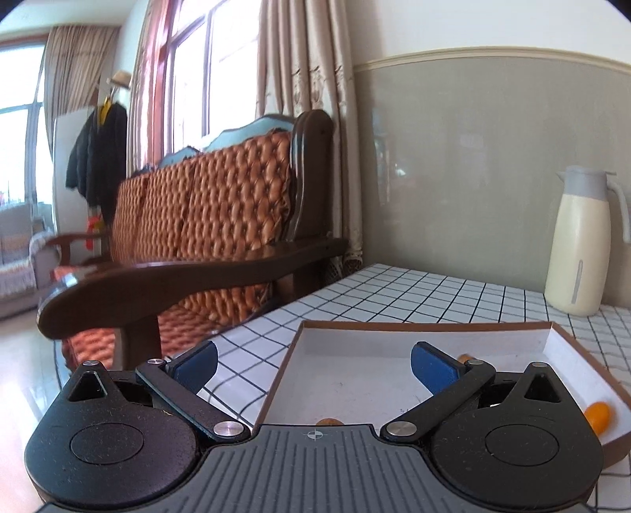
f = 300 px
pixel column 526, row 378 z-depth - 0.072 meters
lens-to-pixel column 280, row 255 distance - 0.571 meters
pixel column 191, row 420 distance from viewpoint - 0.062 meters
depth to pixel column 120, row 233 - 1.448 meters
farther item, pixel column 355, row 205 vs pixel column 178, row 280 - Pixel column 355, row 205
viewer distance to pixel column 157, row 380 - 0.078 meters
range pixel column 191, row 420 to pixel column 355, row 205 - 0.743 meters
